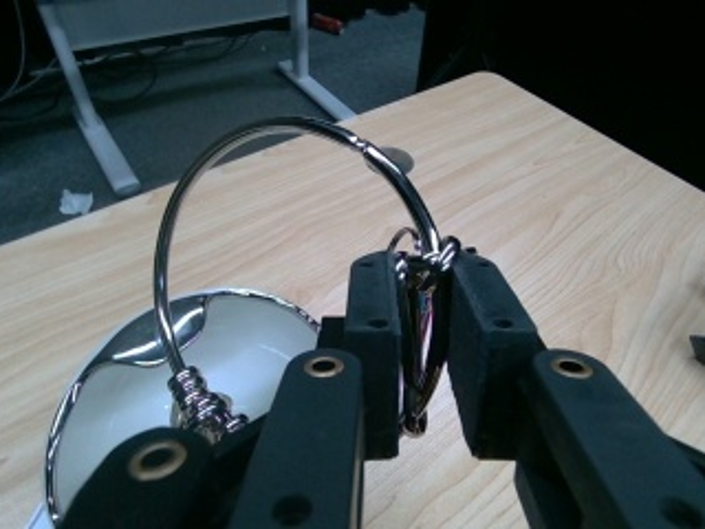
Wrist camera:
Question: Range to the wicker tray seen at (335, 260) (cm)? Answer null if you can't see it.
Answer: null

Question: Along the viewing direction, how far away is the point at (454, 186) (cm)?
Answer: I'd estimate 46.6 cm.

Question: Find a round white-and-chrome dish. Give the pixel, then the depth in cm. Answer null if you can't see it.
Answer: (126, 373), 20.1 cm

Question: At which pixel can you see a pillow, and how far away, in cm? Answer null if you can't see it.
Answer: null

